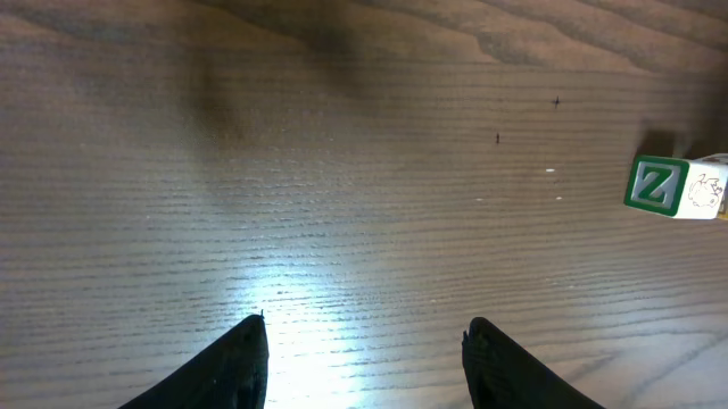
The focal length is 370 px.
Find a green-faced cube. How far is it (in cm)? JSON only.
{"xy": [676, 188], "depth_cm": 19.0}
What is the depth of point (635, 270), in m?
0.23
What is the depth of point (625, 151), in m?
0.21
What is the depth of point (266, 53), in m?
0.15
